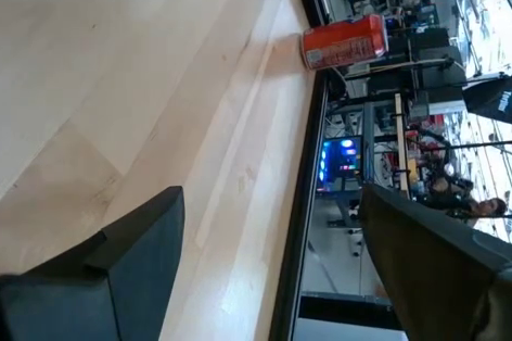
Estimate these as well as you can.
<question>Does the red can fit in 10 cm of space side to side?
(A) No
(B) Yes</question>
<answer>(B)</answer>
<question>How long is the red can physically?
(A) 12 cm
(B) 29 cm
(C) 19 cm
(D) 8 cm</question>
<answer>(A)</answer>
